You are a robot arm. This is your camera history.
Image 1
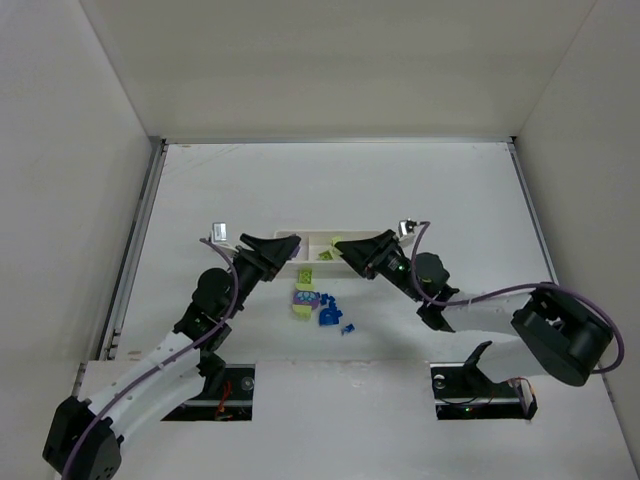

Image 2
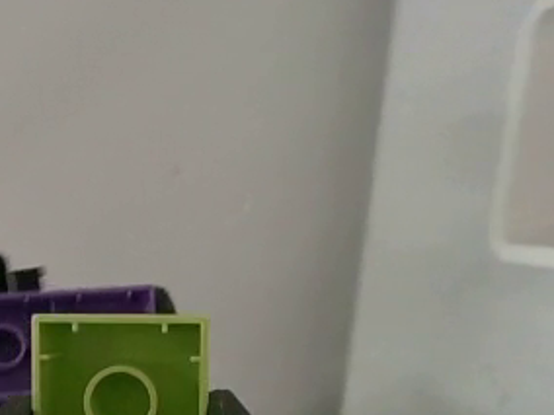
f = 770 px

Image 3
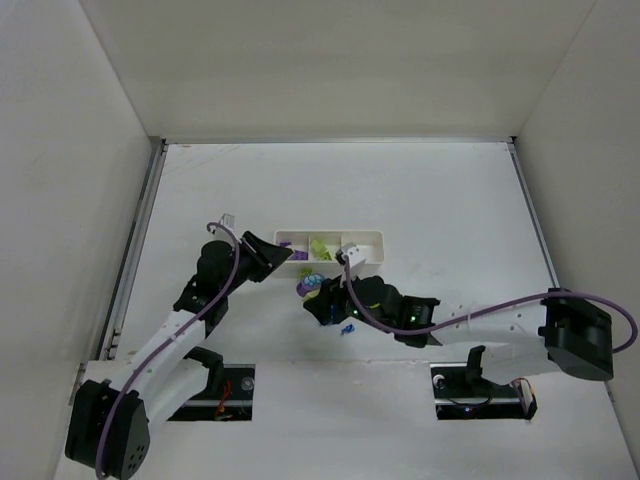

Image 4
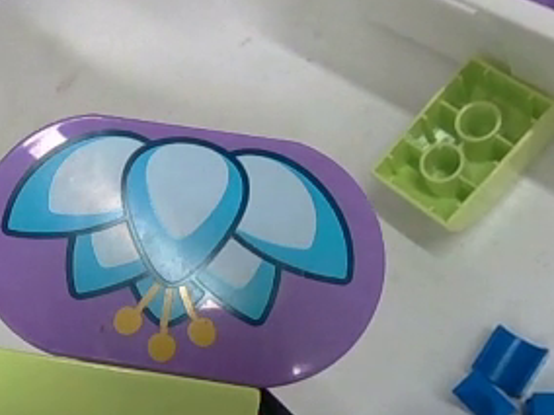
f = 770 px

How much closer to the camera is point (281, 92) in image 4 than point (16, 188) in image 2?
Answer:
399 mm
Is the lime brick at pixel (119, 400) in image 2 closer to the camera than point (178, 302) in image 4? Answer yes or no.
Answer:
no
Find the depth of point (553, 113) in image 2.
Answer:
around 317 mm
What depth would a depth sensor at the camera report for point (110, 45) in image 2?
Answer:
around 722 mm
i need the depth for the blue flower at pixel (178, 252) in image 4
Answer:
around 114 mm
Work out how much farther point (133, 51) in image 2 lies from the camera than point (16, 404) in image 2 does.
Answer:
around 599 mm
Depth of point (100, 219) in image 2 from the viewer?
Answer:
around 719 mm
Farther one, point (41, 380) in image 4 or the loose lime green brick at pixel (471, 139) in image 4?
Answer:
the loose lime green brick at pixel (471, 139) in image 4
